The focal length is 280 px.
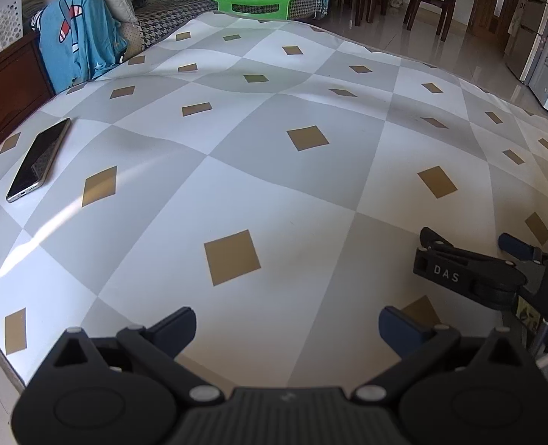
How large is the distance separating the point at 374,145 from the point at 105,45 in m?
0.667

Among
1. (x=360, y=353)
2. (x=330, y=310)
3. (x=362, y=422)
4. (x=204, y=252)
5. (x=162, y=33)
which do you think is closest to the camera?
(x=362, y=422)

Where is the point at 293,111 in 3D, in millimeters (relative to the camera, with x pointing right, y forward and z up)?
(26, 384, 160)

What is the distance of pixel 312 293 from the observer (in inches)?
8.80

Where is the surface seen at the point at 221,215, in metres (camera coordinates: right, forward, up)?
(-0.050, 0.269, 0.007)

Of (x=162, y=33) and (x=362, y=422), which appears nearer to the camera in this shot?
(x=362, y=422)

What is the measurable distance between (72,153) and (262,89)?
0.334 m

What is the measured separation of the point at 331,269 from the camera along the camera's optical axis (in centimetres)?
23.6

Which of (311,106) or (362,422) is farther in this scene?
(311,106)

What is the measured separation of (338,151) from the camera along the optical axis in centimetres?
33.3

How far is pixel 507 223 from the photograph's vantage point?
0.263 m

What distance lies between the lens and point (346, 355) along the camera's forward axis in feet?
0.630

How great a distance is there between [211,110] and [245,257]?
0.808 feet

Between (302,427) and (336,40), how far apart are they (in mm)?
869

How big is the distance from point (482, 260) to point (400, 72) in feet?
1.941

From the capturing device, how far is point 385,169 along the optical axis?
0.314m

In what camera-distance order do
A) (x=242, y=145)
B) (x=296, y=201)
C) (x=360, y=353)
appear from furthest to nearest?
1. (x=242, y=145)
2. (x=296, y=201)
3. (x=360, y=353)

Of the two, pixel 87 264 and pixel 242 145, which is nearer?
pixel 87 264

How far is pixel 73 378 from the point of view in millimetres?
53

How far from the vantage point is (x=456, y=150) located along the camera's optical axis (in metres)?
0.342

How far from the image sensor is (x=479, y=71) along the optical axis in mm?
1514

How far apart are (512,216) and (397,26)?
2.647 m

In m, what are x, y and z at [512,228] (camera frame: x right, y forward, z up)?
(0.295, 0.258, -0.001)
